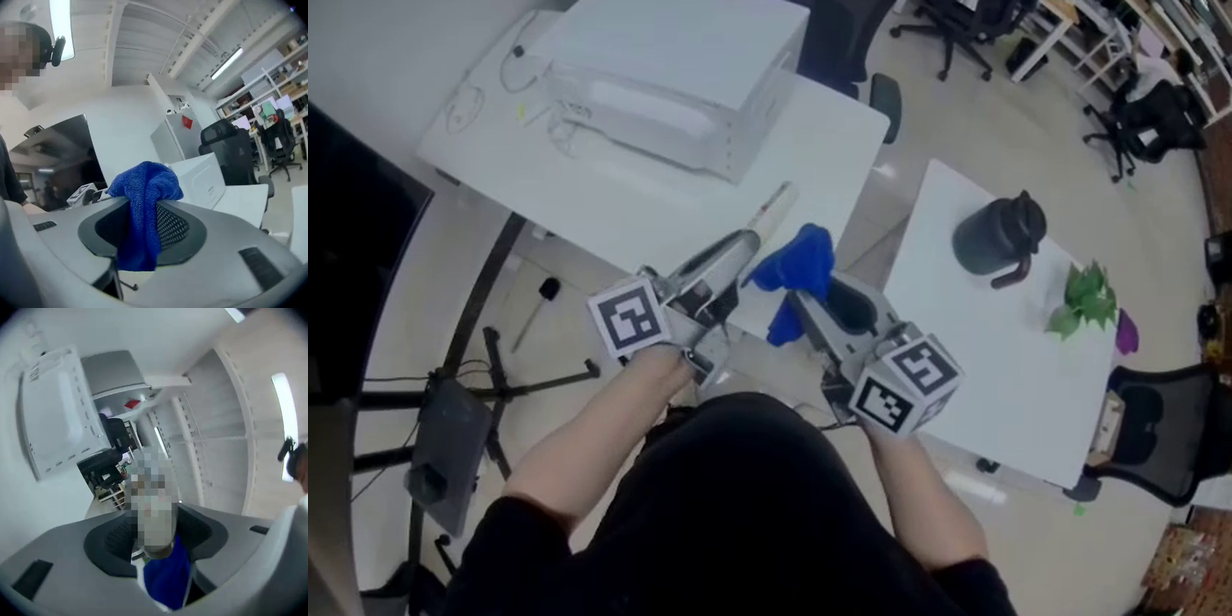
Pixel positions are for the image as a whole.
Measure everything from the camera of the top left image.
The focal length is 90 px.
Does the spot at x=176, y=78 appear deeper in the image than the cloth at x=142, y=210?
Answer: Yes
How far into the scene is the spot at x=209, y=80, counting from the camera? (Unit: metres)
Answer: 2.31 metres
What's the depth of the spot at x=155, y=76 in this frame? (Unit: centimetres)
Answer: 161 centimetres
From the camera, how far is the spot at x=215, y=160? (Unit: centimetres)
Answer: 47 centimetres
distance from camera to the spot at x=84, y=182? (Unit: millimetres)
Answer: 549 millimetres
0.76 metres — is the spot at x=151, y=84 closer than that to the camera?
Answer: No
